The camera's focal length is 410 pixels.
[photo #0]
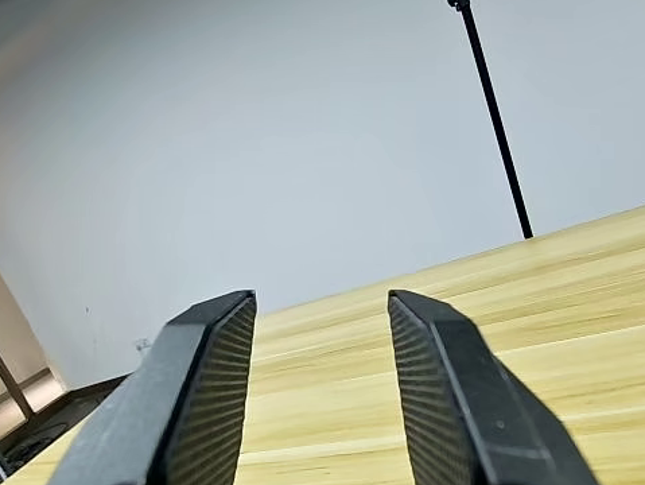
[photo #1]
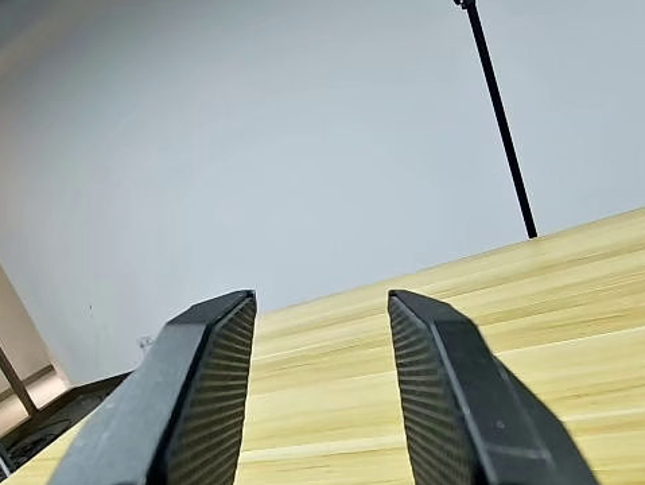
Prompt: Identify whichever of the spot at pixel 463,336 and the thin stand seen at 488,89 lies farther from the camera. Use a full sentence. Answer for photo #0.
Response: Ranking the spot at pixel 463,336 and the thin stand seen at 488,89 by depth, the farther comes out as the thin stand seen at 488,89.

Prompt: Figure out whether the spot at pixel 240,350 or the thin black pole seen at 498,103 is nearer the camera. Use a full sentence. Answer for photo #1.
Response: Of the thin black pole seen at 498,103 and the spot at pixel 240,350, the shallower in depth is the spot at pixel 240,350.

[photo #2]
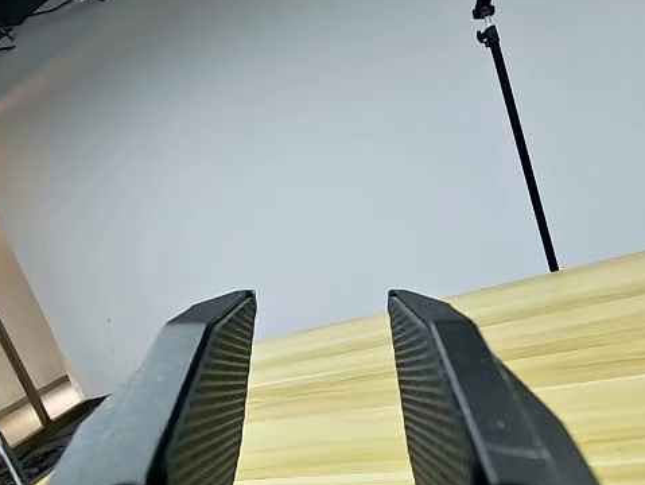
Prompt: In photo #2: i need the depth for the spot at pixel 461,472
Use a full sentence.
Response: The range from the camera to the spot at pixel 461,472 is 5.8 centimetres.

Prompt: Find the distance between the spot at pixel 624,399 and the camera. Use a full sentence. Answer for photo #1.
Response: The distance between the camera and the spot at pixel 624,399 comes out to 33.2 centimetres.

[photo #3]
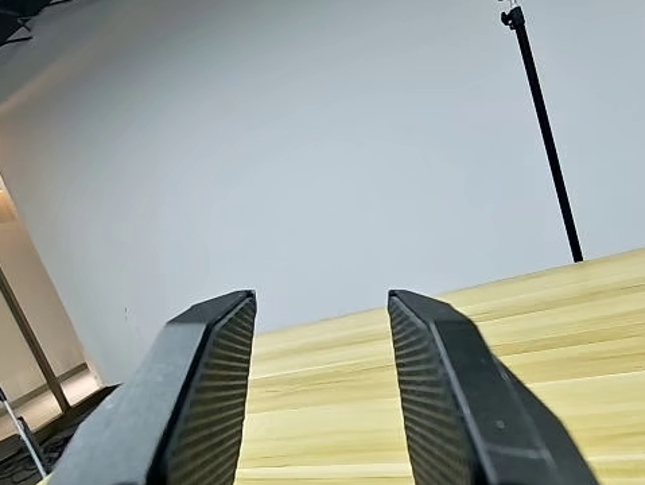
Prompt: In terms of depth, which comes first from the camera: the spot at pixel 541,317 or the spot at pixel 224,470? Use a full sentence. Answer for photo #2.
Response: Of the two, the spot at pixel 541,317 and the spot at pixel 224,470, the one nearest the camera is the spot at pixel 224,470.

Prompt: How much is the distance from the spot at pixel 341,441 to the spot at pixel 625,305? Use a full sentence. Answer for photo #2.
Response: Measured point to point, the spot at pixel 341,441 and the spot at pixel 625,305 are 44.7 centimetres apart.

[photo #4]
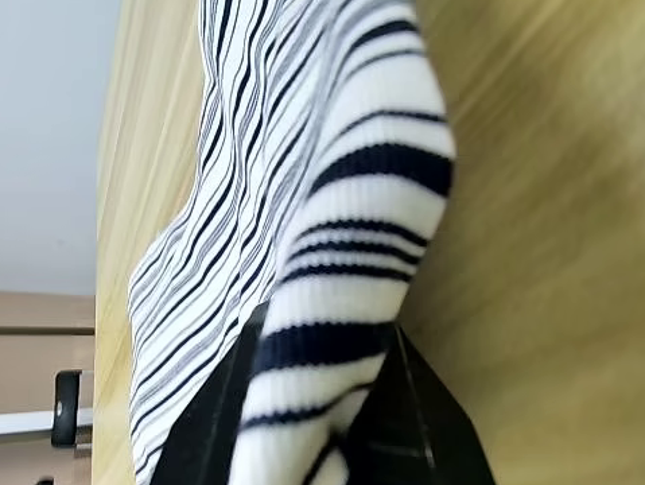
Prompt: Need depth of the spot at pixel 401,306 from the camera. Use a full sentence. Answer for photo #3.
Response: The distance between the camera and the spot at pixel 401,306 comes out to 9.2 centimetres.

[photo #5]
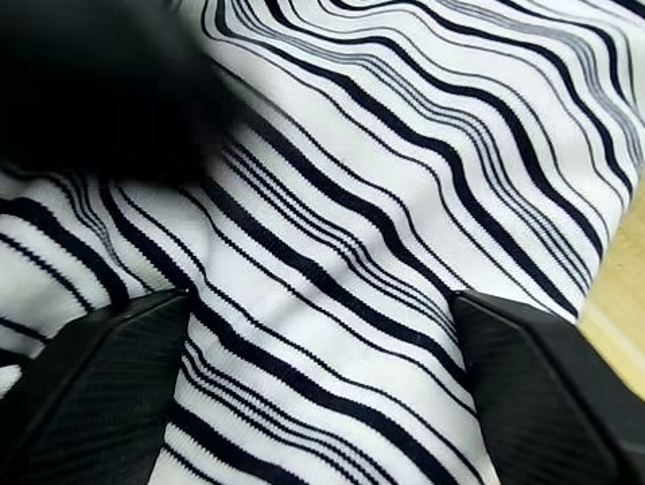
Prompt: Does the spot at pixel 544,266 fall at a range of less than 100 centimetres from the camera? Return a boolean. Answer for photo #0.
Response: true

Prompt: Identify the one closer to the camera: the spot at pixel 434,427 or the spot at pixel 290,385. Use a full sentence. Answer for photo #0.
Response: In the comparison between the spot at pixel 434,427 and the spot at pixel 290,385, the closer to the camera is the spot at pixel 434,427.

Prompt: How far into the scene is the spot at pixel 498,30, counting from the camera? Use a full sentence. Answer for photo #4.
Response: From where the picture was taken, the spot at pixel 498,30 is about 9.7 centimetres away.

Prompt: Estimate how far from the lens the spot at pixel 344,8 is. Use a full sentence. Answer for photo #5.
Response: The photo places the spot at pixel 344,8 at a depth of 13.2 centimetres.

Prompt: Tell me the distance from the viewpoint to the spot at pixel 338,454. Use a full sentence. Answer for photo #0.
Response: Relative to the camera, the spot at pixel 338,454 sits at a depth of 41.0 centimetres.

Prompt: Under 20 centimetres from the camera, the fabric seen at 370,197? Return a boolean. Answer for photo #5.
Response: true

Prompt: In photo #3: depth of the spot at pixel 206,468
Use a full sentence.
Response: The range from the camera to the spot at pixel 206,468 is 6.7 centimetres.

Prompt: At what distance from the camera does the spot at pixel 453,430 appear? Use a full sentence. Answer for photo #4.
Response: Along the camera's viewing axis, the spot at pixel 453,430 is 6.4 centimetres out.

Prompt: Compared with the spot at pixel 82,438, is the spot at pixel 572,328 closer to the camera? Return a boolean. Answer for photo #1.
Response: false

